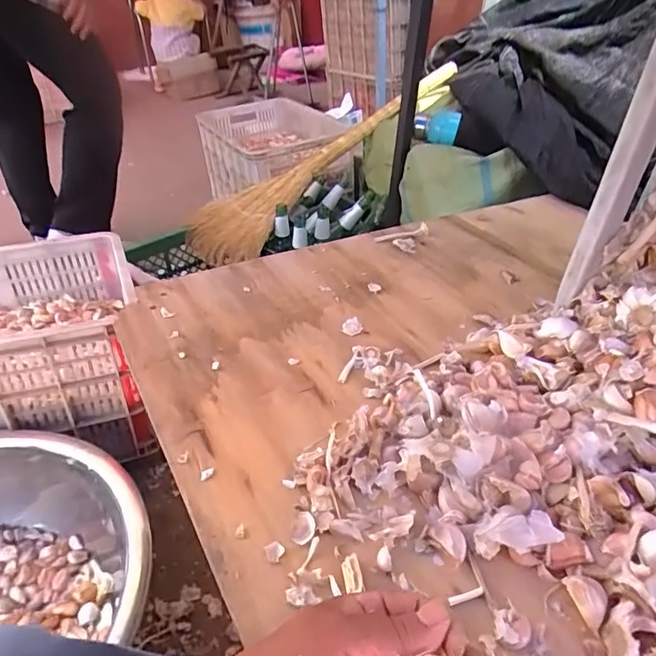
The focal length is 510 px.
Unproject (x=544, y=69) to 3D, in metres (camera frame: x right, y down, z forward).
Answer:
(0.448, -0.534, 1.049)

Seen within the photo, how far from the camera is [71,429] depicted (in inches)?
32.04

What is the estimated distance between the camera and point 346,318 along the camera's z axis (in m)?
0.587

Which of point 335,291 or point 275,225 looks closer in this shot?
point 335,291

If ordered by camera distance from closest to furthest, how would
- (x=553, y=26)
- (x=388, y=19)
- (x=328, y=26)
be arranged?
(x=553, y=26) → (x=388, y=19) → (x=328, y=26)

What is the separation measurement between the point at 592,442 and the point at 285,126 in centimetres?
170.7

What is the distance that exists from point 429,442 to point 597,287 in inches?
10.62

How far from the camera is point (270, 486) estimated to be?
0.403 meters

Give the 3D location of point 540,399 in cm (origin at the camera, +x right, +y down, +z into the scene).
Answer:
(18.8, 6.3, 44.8)

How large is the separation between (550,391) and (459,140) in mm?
753

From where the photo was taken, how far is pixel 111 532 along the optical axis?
0.804 meters

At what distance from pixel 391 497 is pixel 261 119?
171.6 centimetres

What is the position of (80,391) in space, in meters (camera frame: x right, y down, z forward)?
(-0.387, 0.099, 0.792)

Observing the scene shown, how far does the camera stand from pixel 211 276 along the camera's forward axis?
0.646 metres

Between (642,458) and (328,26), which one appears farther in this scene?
(328,26)

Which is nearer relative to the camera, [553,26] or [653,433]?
[653,433]

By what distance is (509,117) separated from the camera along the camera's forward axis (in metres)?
0.982

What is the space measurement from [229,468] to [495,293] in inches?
15.99

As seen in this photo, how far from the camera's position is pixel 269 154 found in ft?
4.603

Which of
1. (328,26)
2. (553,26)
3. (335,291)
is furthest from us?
(328,26)

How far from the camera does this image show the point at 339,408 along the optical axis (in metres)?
0.478

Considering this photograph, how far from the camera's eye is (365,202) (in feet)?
4.056

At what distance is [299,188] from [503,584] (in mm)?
1051
